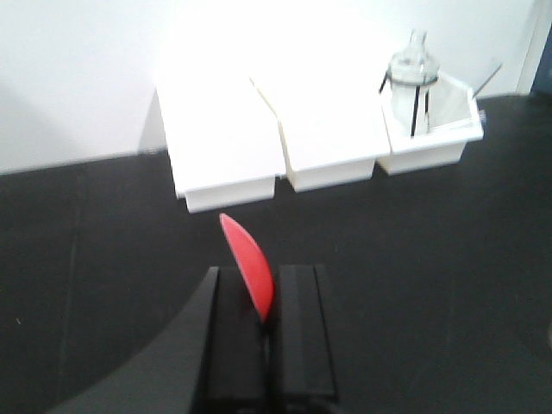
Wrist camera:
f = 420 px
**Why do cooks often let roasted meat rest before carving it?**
Resting helps the meat keep more of its juices when it is cut.

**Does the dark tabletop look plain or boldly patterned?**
Mostly plain

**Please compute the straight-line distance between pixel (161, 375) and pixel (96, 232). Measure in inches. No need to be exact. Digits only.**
21

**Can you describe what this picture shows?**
A dark gripper is over a black surface, with a row of white box-like containers and a clear glass item near a pale wall at the back.

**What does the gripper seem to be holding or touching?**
A long, narrow red object

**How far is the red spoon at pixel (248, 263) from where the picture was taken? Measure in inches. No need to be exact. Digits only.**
4

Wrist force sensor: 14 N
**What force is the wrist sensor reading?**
The wrist force sensor reads 14 N.

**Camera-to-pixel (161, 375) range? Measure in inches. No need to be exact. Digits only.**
3

